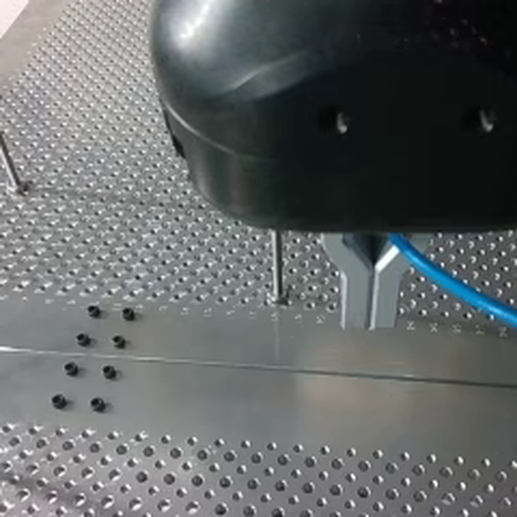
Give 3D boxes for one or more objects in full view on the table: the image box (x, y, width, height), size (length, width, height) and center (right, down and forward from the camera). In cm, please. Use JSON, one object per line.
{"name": "thin metal rod", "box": [269, 230, 18, 74], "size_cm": [1.6, 1.3, 6.6], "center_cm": [1.7, 1.1, 57.0]}

